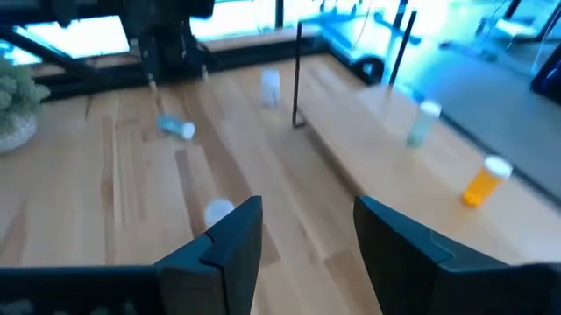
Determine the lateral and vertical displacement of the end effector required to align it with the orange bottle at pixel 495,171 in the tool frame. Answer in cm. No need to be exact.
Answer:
right 21, down 6
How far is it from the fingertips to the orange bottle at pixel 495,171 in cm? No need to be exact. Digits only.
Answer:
28
